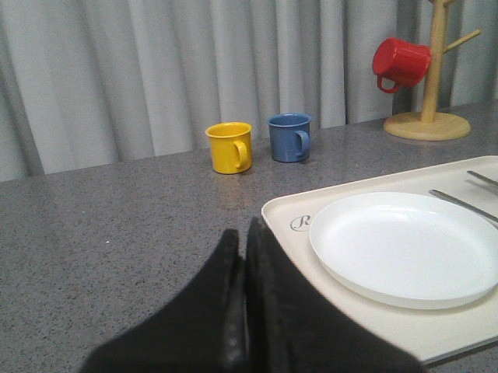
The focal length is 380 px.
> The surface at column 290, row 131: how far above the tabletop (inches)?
It's 2.2 inches up.
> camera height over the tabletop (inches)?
The camera is at 9.7 inches.
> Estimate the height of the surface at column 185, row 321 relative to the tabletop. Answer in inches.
Its height is 7.8 inches.
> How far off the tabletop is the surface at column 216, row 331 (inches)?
It's 7.8 inches up.
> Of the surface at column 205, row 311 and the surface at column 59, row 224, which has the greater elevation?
The surface at column 205, row 311 is higher.
